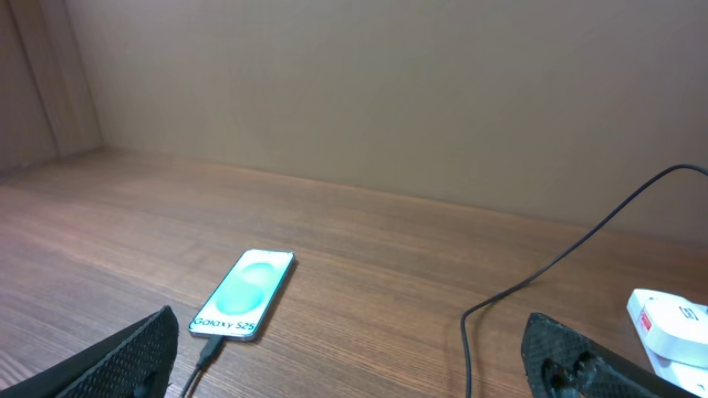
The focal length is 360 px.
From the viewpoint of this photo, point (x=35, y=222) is 55.4cm away.
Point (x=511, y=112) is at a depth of 53.5cm.
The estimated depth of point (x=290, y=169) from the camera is 74.5cm.
